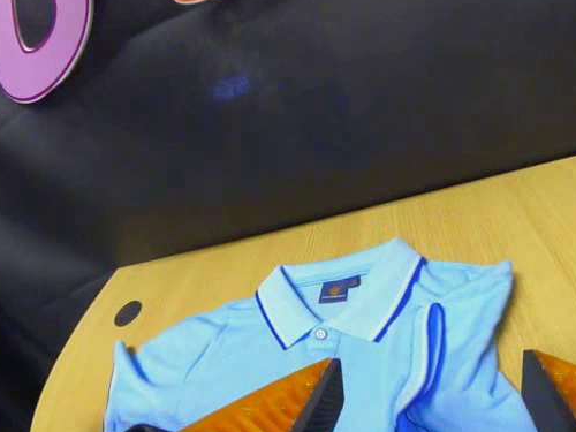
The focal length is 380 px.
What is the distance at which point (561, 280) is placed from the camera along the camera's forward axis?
0.216 m

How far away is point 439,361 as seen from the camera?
0.222 metres

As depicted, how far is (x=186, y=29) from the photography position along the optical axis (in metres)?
0.341

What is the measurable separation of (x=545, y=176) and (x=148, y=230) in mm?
536

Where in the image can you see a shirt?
(380,429)

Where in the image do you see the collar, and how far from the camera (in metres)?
(339, 301), 0.329 metres

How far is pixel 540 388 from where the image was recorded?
96mm

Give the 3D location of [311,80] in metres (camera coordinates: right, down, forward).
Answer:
(0.016, -0.155, 0.355)

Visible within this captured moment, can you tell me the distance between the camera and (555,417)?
0.075 m

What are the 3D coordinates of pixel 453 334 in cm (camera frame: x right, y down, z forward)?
(11.2, 9.9, 23.2)

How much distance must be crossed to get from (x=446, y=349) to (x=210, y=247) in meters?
0.371

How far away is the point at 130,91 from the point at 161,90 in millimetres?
47

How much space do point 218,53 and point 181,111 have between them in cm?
8.5

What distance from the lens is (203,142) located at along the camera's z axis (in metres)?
0.419

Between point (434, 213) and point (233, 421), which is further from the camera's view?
point (434, 213)

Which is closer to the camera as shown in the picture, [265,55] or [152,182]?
[265,55]

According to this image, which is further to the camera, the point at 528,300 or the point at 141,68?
the point at 141,68

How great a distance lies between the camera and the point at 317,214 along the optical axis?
1.498 feet

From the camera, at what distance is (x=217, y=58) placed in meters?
0.357
